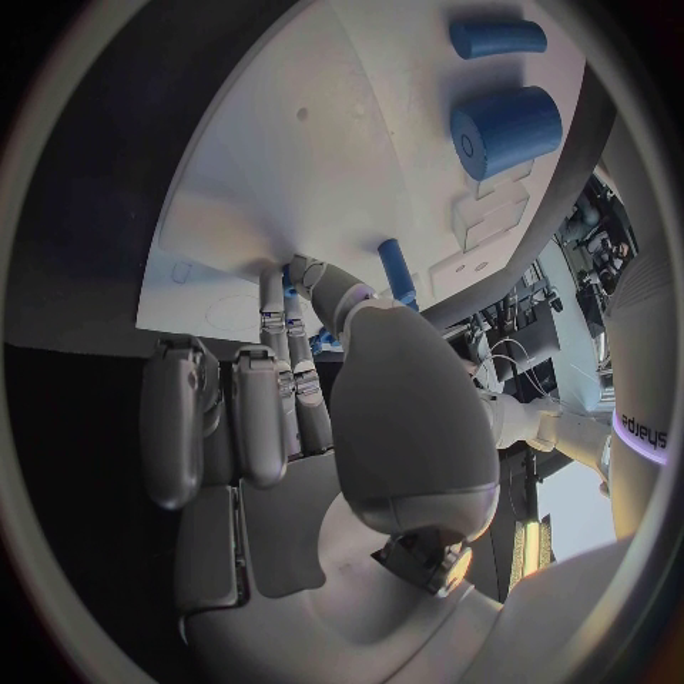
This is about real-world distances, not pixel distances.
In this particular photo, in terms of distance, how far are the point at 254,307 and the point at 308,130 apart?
137 millimetres

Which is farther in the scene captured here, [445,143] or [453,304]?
[453,304]

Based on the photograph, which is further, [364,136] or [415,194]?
[415,194]

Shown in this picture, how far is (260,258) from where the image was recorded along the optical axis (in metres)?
0.117

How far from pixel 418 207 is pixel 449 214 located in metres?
0.038

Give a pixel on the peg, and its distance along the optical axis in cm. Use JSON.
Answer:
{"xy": [399, 272], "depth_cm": 12.0}

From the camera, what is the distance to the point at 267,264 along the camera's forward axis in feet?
0.408

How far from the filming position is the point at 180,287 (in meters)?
0.116

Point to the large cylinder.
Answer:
[508,128]

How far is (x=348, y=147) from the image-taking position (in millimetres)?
75

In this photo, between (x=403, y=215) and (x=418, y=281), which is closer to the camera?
(x=403, y=215)

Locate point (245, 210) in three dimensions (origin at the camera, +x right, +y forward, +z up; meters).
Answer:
(-0.047, 0.083, 0.054)

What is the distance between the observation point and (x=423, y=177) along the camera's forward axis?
0.321 feet

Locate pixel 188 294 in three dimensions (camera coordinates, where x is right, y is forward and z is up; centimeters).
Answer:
(-11.8, 12.5, 3.0)

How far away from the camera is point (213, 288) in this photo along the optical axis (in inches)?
5.21

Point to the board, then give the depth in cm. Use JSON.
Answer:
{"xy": [329, 143], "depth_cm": 7.1}

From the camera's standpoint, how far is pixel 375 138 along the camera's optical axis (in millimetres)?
73

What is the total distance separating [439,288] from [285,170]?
0.846 ft

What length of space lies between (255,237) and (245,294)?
0.062 m

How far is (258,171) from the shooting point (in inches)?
2.73
